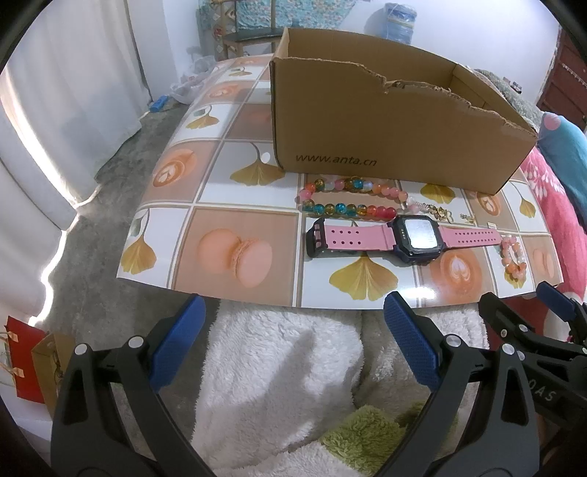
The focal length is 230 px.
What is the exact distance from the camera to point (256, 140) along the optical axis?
9.56 inches

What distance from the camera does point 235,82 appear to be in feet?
1.116

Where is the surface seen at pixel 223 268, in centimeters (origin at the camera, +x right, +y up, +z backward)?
(-5.4, -2.6, -16.3)

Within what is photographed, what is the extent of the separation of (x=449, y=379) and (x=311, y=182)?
0.192 meters

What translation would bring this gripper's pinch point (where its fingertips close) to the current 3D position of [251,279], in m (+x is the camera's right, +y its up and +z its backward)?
(-0.032, 0.001, -0.029)

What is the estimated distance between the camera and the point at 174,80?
3.681ft

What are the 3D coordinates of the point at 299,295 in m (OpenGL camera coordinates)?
(0.003, -0.044, -0.155)

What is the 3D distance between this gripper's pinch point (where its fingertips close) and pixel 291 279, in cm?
3.0

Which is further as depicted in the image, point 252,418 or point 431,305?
point 431,305

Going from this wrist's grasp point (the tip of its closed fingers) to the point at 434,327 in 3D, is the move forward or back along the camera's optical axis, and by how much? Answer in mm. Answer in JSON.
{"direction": "back", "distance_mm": 56}

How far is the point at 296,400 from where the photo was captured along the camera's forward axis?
133 millimetres

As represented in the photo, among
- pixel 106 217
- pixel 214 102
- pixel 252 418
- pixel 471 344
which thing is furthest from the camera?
pixel 106 217

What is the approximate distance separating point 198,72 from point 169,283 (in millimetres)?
1690

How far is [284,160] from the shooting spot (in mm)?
200

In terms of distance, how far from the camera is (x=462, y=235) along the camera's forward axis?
0.181m

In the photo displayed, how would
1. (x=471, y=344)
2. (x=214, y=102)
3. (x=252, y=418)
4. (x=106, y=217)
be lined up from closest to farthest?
(x=252, y=418), (x=471, y=344), (x=214, y=102), (x=106, y=217)

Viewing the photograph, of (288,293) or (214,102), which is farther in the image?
(214,102)

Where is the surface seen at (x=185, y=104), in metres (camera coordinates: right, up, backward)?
(-0.721, 0.846, -1.179)

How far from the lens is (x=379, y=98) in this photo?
13.6cm

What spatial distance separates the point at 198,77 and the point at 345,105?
1.497m

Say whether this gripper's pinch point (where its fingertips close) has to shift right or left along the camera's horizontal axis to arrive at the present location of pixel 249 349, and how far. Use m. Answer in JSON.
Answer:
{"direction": "left", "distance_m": 0.034}

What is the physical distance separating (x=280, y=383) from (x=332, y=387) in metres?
0.039

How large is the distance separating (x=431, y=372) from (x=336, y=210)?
5.78 inches

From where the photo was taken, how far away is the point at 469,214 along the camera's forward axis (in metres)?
0.198

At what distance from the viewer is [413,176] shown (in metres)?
0.209

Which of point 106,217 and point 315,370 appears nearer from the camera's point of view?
point 315,370

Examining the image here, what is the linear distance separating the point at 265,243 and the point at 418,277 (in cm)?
12.7
